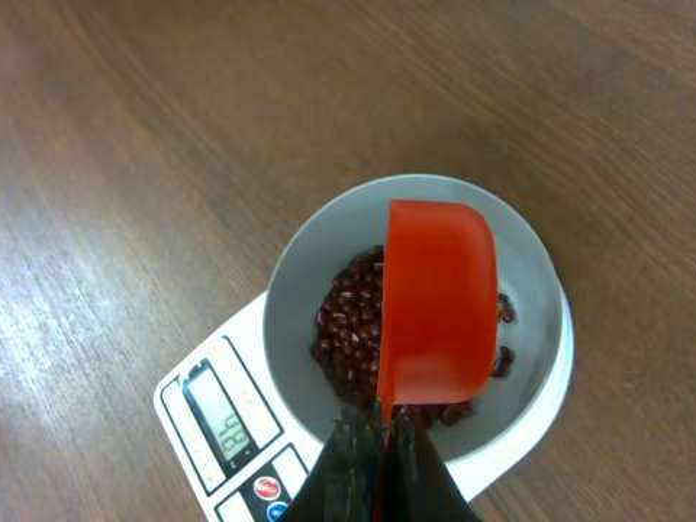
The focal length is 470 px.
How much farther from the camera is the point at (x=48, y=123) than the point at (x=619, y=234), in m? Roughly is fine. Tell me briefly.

Something like 0.17 metres.

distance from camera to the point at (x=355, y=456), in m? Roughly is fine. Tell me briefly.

Estimated at 0.07 metres.

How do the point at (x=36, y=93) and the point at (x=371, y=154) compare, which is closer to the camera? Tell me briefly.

The point at (x=371, y=154) is nearer the lens.

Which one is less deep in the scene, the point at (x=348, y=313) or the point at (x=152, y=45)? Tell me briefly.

The point at (x=348, y=313) is closer.

